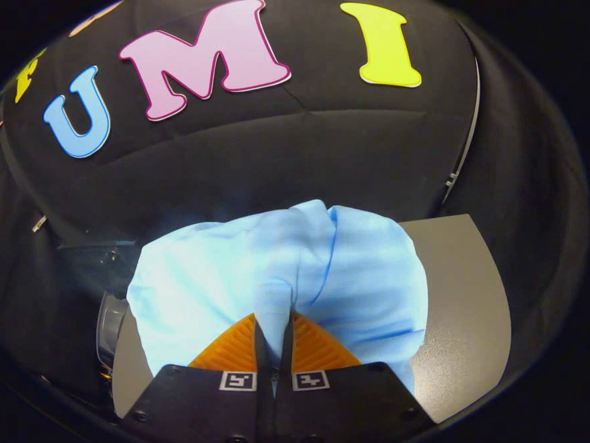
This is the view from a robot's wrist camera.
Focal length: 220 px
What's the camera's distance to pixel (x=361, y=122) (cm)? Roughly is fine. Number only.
44
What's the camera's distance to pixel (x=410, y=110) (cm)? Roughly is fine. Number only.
40
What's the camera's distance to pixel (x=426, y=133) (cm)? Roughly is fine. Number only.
45
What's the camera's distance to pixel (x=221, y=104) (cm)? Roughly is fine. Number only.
39
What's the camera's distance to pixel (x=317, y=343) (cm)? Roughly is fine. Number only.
10
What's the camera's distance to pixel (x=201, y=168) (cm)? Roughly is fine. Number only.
51
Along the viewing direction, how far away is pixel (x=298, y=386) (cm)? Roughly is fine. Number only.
6
